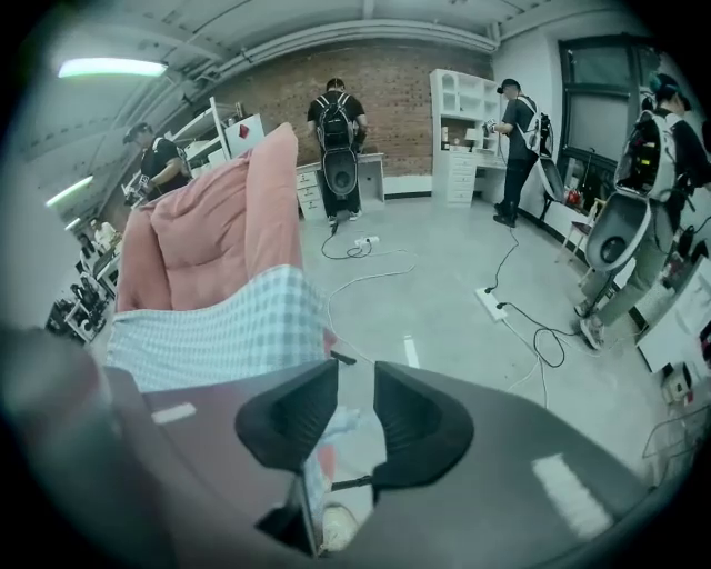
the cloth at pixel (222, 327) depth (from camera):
239 millimetres
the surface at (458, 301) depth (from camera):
898 millimetres
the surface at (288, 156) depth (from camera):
241 millimetres
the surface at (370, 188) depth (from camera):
2236 millimetres
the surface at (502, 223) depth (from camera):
1581 millimetres
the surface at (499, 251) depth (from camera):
1205 millimetres
